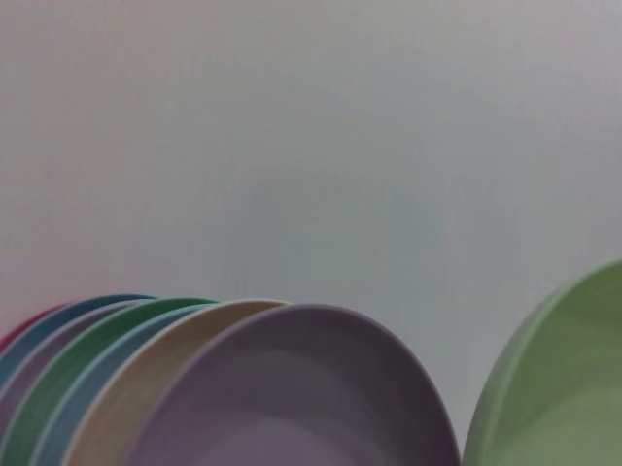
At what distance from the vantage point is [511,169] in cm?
56.0

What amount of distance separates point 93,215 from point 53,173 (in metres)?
0.039

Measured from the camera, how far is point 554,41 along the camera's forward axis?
58.7 centimetres

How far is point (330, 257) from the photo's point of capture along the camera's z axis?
495 mm

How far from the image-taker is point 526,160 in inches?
22.27

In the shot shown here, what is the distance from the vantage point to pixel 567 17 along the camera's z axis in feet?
1.955

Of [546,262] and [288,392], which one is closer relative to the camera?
[288,392]

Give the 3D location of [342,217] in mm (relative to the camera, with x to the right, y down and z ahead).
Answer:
(32, -15, 502)

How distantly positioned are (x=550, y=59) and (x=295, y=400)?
47.2cm

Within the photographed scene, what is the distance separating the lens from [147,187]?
1.464 ft

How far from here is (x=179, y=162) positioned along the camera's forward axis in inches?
18.02

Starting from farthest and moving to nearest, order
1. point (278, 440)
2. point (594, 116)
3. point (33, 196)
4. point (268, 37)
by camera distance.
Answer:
point (594, 116) → point (268, 37) → point (33, 196) → point (278, 440)

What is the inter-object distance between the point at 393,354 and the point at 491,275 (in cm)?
29.9

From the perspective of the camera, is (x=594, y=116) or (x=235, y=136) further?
(x=594, y=116)

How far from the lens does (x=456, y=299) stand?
53.2 centimetres

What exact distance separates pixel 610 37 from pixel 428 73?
0.222m

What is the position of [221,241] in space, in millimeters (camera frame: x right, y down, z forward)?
(-66, 5, 470)

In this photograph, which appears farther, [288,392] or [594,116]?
[594,116]

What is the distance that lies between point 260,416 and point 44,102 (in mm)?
283

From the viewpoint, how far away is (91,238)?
425 mm

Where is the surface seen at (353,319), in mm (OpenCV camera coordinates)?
(22, 37, 262)

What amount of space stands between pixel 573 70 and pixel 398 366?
44.6 cm

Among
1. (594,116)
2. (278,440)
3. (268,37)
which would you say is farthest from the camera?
(594,116)
